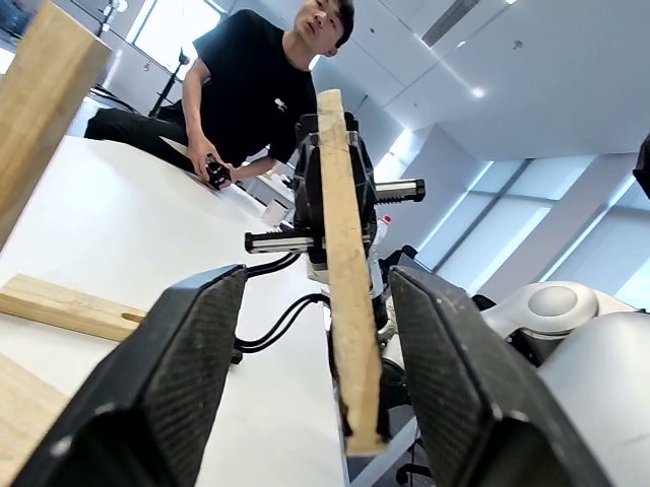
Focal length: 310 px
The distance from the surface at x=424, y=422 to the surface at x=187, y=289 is 2.5 in.
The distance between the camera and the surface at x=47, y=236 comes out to 14.6 in.
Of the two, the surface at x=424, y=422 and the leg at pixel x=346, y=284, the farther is the leg at pixel x=346, y=284.
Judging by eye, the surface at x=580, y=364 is 9.3 in from the camera.
